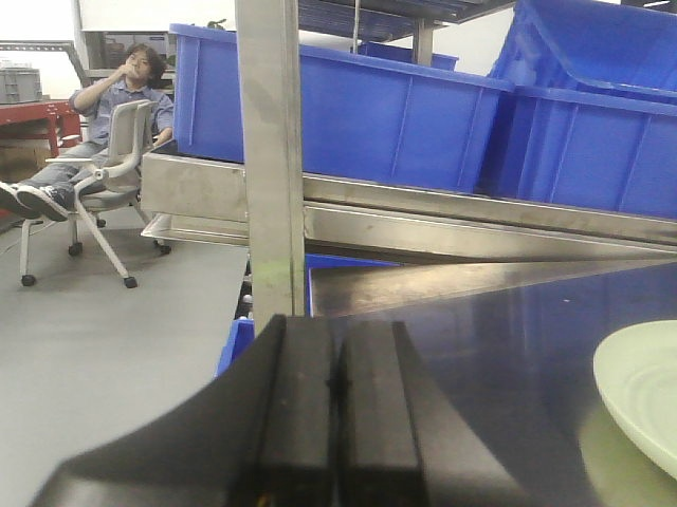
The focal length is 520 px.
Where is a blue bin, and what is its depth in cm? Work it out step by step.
Location: (565, 147)
Edges: (577, 206), (592, 94)
Apparent size = sqrt((592 - 577)^2 + (206 - 94)^2) = 113 px
Real size ≈ 14.6 cm
Distance from the camera = focal length * real size / apparent size = 520 * 14.6 / 113 = 67.2 cm
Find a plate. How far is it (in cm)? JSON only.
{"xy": [636, 358], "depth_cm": 38.3}
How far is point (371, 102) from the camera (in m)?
0.720
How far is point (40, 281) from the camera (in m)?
2.596
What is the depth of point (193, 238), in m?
0.650
